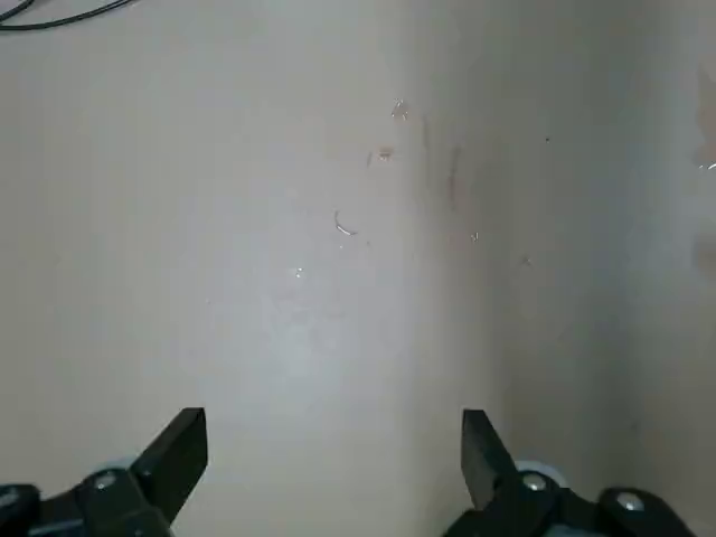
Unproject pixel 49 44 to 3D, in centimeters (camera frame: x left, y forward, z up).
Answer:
(38.2, 53.1, 28.4)

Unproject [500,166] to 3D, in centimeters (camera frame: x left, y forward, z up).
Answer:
(-17.0, 52.2, 13.1)

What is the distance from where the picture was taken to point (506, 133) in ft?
1.69

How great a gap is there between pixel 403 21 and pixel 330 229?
25.8 cm

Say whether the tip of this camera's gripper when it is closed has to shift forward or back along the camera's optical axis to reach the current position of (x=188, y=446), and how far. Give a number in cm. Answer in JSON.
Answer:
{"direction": "back", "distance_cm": 2.8}

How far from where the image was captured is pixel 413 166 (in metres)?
0.53

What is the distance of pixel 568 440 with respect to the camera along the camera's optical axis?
580 mm

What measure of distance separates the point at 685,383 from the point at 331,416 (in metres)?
0.47

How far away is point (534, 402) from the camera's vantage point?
22.59 inches

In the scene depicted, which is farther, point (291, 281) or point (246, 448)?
point (246, 448)

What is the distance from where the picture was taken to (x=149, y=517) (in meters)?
0.08

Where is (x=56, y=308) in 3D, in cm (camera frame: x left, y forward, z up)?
(41.7, 59.1, -4.6)

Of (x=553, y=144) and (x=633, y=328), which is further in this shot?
(x=633, y=328)

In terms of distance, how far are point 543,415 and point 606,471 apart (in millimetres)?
121

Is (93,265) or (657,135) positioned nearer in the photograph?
(657,135)

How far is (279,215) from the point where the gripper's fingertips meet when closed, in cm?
42.6

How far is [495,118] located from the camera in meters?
0.51

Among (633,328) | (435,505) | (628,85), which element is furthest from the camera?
(435,505)

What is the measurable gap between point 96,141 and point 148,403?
0.36 meters

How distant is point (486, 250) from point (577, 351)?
18.1 cm

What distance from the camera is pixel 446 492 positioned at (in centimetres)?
60.6

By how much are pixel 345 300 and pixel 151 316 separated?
26.5cm

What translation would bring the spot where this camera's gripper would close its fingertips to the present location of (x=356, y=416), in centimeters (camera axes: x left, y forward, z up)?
(-0.3, 43.8, -14.4)

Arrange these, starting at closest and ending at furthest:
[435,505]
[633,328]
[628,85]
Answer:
[628,85], [633,328], [435,505]

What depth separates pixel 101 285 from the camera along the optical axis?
582mm

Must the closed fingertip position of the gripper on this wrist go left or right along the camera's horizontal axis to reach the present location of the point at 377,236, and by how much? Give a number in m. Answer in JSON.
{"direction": "right", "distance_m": 0.030}

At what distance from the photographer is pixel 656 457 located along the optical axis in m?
0.58
